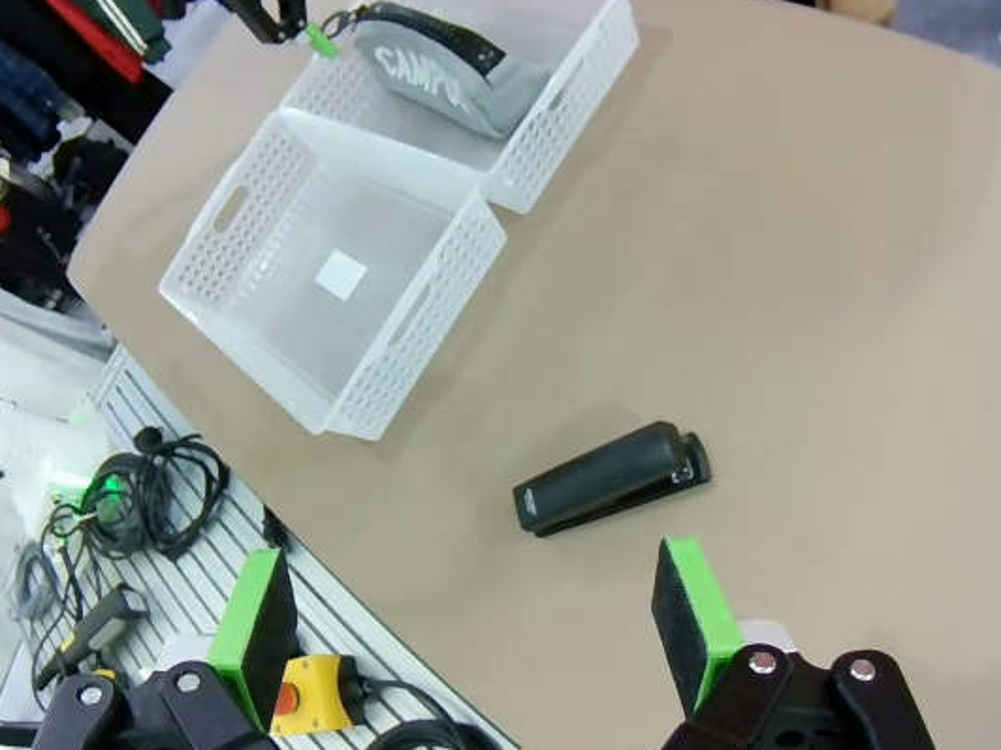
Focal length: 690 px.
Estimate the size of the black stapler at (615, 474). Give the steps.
True span ≈ 12.1 cm
Edges: (516, 508), (701, 445)
Apparent span = √((701 - 516)² + (508 - 445)²) = 195 px
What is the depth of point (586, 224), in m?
0.503
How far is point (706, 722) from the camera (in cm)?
8.1
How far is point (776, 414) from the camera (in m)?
0.392
